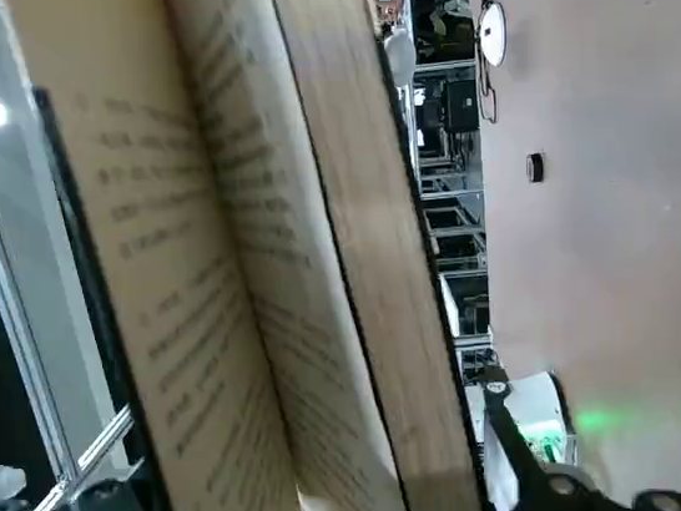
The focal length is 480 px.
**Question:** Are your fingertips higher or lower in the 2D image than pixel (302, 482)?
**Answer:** higher

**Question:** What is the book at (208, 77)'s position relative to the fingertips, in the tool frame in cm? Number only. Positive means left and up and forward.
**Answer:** (3.5, 10.1, -1.9)

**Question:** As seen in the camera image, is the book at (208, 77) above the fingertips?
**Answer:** yes

